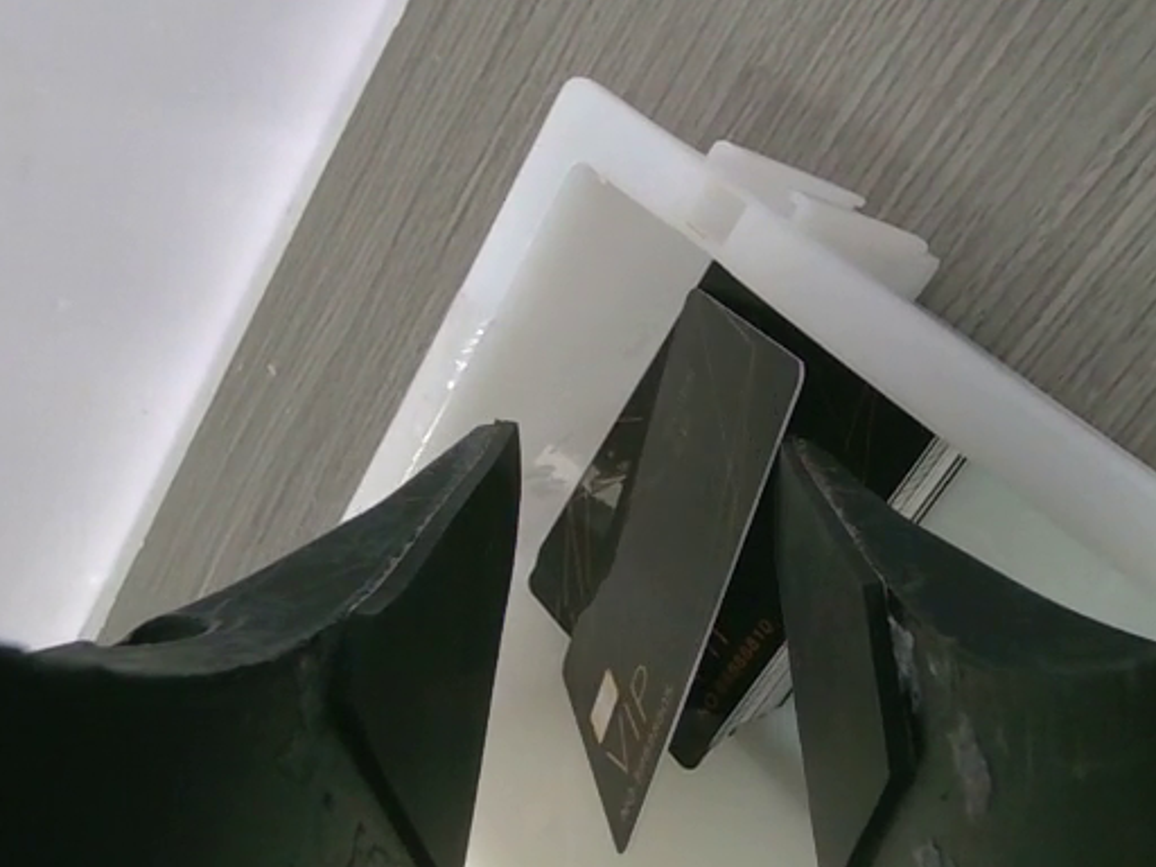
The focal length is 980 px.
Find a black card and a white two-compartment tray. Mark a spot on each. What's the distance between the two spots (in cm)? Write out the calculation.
Black card: pixel (732, 373), depth: about 17.7 cm
White two-compartment tray: pixel (619, 260), depth: about 16.6 cm
Offset across the image: about 2.8 cm
Depth offset = 17.7 - 16.6 = 1.1 cm
Straight-line distance = sqrt(offset across the image^2 + depth offset^2) = sqrt(2.8^2 + 1.1^2) = 3.0 cm
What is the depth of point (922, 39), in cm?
19.7
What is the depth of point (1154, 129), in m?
0.172
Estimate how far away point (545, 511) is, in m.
0.201
